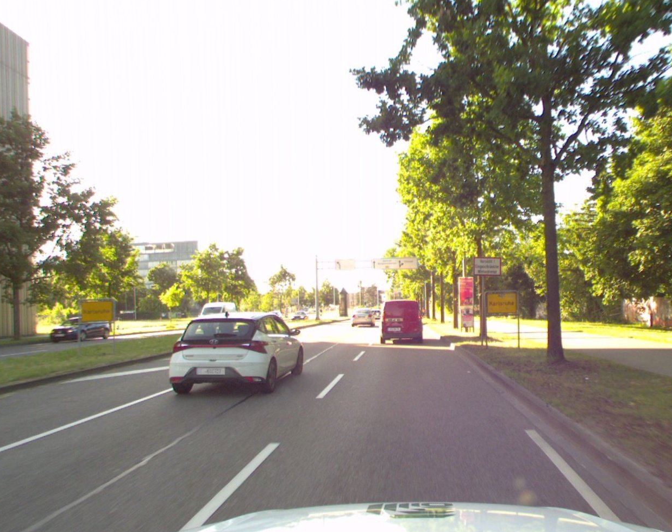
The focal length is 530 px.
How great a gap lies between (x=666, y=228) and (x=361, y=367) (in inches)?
542

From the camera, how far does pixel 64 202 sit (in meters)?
34.0

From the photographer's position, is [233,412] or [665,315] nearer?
[233,412]

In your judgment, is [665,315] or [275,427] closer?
[275,427]

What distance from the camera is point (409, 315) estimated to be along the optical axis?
66.6 feet

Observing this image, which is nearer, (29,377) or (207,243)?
(29,377)

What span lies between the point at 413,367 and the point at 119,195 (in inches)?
1231

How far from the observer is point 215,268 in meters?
63.9

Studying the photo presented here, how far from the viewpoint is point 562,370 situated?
9.80m

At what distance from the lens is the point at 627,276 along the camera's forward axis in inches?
1021

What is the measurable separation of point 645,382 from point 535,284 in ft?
141

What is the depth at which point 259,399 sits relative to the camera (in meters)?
8.76

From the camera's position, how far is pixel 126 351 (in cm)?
1785

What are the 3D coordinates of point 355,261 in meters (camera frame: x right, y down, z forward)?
(2.38, -0.39, 56.31)

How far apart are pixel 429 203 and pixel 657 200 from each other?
28.9 ft

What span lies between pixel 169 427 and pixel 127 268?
41.0 m

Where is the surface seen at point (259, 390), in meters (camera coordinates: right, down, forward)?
(-1.19, 2.03, 8.73)

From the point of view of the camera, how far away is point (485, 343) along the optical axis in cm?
1693

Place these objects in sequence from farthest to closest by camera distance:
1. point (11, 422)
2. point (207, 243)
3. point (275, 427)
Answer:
point (207, 243) > point (11, 422) > point (275, 427)

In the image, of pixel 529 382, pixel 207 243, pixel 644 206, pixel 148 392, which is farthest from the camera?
pixel 207 243

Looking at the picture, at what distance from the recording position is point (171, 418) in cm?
754

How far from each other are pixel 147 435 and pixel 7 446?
4.70ft

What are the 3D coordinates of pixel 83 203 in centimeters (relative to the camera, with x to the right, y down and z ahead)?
(-1558, -373, 3605)
